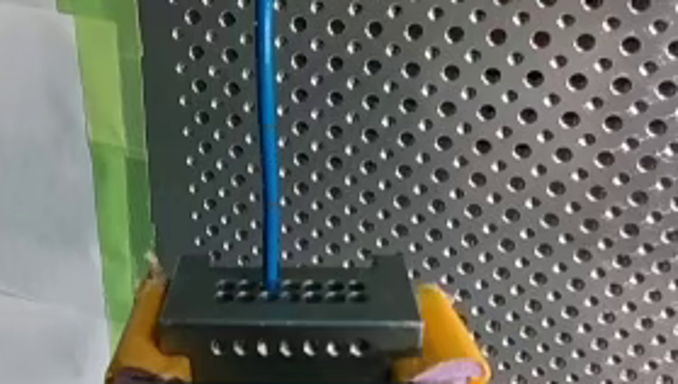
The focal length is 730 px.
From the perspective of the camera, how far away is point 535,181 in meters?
0.402

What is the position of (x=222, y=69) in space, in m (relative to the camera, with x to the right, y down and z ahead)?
(-0.066, -0.069, 0.409)

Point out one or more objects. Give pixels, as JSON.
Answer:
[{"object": "blue cable", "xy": [268, 74]}, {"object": "connector", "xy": [290, 312]}]

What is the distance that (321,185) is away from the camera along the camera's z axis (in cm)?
43.3

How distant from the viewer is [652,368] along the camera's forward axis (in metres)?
0.448

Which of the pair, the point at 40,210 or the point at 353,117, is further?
the point at 40,210

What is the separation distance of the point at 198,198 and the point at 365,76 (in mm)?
139

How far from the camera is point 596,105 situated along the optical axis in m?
0.376

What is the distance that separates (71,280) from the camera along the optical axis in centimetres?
52.7

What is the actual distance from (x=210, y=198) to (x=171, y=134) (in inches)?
1.86

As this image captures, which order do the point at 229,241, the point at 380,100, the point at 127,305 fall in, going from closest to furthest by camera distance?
the point at 380,100, the point at 229,241, the point at 127,305

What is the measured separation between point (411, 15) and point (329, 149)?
90 millimetres

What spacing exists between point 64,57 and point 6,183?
12.5cm

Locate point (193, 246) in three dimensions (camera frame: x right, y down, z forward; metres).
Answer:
(-0.097, 0.036, 0.480)

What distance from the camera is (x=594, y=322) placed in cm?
43.8

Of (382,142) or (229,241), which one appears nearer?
(382,142)

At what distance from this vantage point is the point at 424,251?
44.1cm

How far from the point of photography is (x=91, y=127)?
17.71 inches
